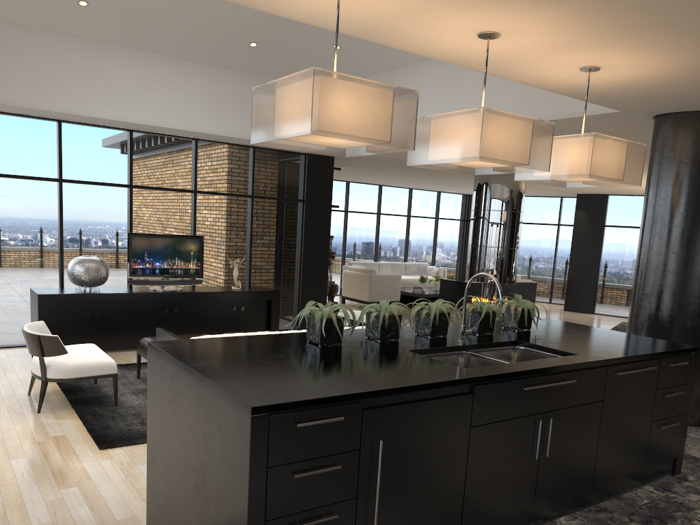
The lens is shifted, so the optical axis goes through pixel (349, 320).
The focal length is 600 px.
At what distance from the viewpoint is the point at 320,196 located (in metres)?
9.34

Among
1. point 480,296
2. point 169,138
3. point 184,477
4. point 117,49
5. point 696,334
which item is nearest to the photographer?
point 184,477

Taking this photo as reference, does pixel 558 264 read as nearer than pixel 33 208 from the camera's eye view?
No

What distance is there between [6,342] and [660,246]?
7147mm

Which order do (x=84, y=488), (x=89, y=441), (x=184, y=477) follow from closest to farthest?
1. (x=184, y=477)
2. (x=84, y=488)
3. (x=89, y=441)

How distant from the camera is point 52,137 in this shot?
23.7 ft

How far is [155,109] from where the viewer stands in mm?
7215

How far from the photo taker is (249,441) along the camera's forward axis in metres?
2.07

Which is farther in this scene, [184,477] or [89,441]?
[89,441]

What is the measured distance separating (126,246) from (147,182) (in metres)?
0.89

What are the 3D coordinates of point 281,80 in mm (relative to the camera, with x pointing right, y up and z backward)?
(-288, 1016, -2554)

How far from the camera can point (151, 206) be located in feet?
26.3

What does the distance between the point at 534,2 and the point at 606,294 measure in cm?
1229

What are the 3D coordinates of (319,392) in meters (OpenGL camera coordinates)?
(-0.11, -0.27, -2.28)

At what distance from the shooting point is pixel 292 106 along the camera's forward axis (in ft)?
8.18

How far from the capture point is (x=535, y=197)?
15.7m

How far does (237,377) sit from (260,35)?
5.78 m

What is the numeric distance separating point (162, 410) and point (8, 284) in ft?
17.9

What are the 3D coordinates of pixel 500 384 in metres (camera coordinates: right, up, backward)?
(0.69, -0.29, -2.77)

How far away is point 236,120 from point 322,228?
226cm

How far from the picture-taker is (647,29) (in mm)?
2970

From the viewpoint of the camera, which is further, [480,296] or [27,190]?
[480,296]

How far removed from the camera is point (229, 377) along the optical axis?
7.90 ft
